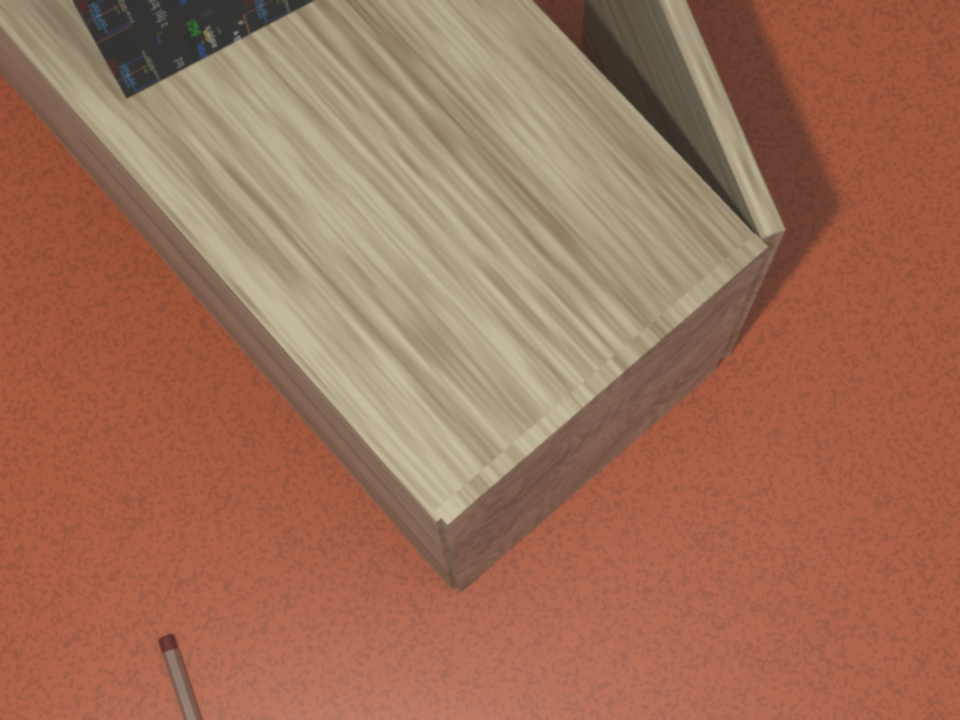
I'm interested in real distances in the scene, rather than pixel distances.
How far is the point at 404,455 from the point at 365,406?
0.033m

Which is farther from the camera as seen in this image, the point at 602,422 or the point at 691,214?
the point at 602,422

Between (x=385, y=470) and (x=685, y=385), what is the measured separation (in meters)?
0.294

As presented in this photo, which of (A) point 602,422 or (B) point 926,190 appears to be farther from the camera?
(B) point 926,190

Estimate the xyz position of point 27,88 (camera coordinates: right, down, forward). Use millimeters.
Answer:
(-289, -173, 1308)

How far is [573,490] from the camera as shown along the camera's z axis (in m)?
1.341

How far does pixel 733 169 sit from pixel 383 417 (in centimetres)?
23.1

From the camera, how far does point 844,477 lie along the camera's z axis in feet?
4.464

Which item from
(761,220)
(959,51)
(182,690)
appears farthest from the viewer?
(959,51)

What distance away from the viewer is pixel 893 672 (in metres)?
1.331

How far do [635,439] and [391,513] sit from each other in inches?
6.96

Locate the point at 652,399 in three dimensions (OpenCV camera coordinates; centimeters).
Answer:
(10.6, 2.4, 125.7)

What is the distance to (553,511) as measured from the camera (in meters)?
1.354

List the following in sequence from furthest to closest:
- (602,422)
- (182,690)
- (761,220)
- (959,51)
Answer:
(959,51) > (182,690) > (602,422) > (761,220)

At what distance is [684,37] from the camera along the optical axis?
1120mm

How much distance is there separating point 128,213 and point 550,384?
1.326 ft

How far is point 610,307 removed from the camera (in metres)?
1.086

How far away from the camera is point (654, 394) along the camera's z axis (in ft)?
4.085

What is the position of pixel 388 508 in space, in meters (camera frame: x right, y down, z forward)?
(-0.058, 0.094, 1.292)

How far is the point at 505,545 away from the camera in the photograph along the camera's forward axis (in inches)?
51.68

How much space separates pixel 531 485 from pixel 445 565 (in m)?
0.093

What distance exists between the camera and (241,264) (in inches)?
43.08
